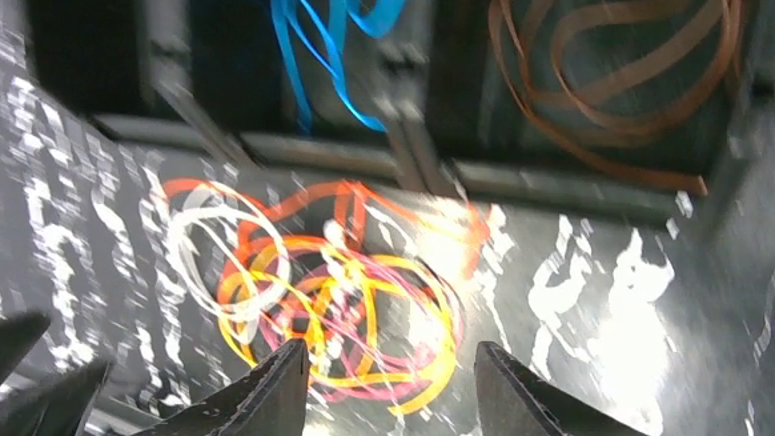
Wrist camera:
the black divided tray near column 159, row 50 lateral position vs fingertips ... left 10.9 centimetres
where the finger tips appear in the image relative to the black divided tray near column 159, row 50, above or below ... below
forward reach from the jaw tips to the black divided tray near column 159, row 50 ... 15.9 centimetres
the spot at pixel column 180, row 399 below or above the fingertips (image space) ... below
